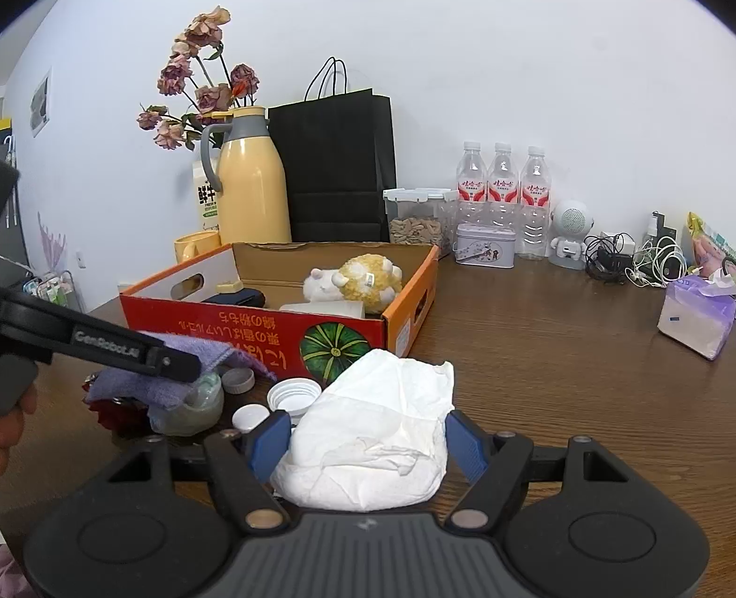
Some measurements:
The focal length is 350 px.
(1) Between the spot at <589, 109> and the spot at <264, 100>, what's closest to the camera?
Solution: the spot at <589, 109>
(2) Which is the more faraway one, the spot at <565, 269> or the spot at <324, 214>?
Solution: the spot at <324, 214>
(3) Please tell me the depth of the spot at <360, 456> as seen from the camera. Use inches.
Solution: 4.7 in
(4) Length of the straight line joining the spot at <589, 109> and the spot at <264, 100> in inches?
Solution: 29.3 in
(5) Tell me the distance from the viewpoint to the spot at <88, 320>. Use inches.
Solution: 4.9 in
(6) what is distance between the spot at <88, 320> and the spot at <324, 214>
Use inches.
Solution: 23.6 in
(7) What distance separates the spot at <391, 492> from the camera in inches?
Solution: 4.4 in
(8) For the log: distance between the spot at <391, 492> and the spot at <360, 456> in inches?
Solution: 0.7 in
